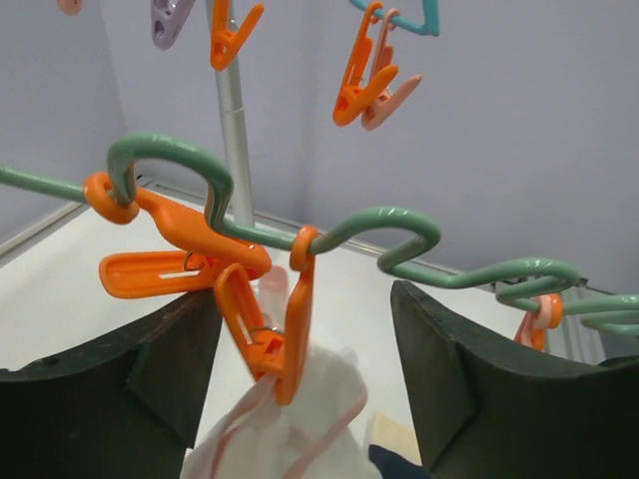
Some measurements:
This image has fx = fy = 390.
[INFO] deeper of the orange clip near (272, 334) and the point at (194, 116): the point at (194, 116)
[INFO] 3D dist the point at (478, 417) to the orange clip near (272, 334): 6.8 cm
[INFO] the point at (478, 417) depth (from camera): 7.1 cm
[INFO] depth reading for the point at (79, 330): 45.5 cm
[INFO] the point at (287, 178) distance from viewpoint: 66.5 cm
